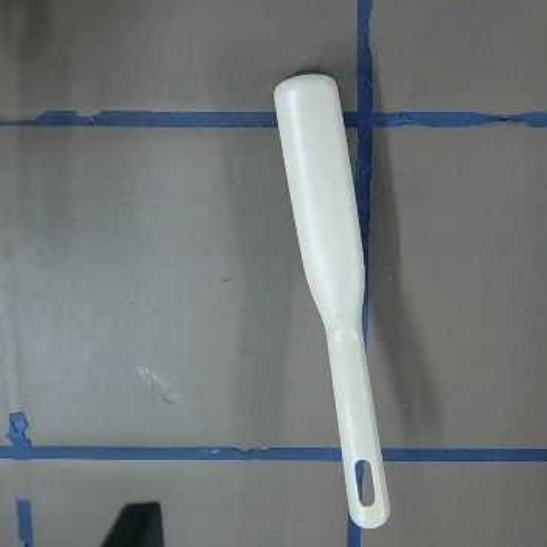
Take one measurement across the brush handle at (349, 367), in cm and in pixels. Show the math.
True size: about 28.0 cm
Opposite edges: (303, 77), (374, 525)
Apparent size = sqrt((374 - 303)^2 + (525 - 77)^2) = 454 px
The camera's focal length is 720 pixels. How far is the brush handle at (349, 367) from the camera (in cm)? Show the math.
Distance = focal length * true size / apparent size = 720 * 28.0 / 454 = 44.4 cm
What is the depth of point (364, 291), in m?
0.458
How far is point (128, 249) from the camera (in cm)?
49.5
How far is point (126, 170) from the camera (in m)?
0.484
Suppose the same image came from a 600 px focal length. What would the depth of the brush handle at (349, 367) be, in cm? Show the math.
Distance = focal length * true size / apparent size = 600 * 28.0 / 454 = 37.0 cm
